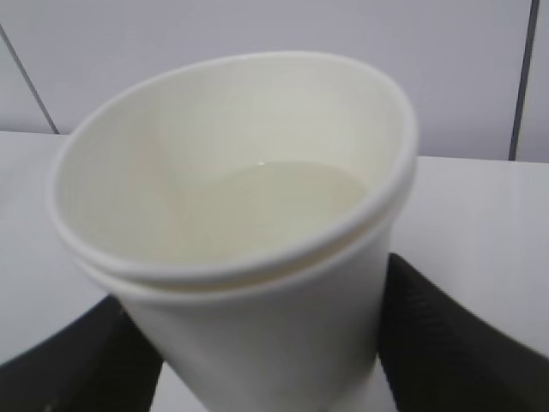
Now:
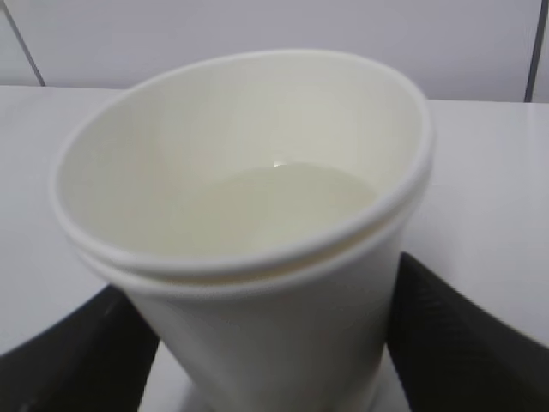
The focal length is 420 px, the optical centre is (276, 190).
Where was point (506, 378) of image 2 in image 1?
on the gripper
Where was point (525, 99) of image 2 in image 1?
[509, 157]
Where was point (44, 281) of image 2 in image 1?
hidden
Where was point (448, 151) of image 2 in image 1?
[438, 212]
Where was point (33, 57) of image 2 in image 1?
[43, 104]
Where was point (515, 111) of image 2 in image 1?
[501, 168]
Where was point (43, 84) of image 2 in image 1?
[55, 130]
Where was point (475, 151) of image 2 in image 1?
[463, 212]
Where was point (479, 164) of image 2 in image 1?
[467, 226]
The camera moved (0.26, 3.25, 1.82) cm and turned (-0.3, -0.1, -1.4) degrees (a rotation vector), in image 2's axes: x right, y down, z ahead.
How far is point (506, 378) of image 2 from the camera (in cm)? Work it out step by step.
Match in image 1: it moves with the camera, so can't triangulate
Depth ≈ 6.7 cm
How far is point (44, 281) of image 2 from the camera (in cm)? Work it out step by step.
Match in image 1: hidden, so can't triangulate
Depth ≈ 19.1 cm
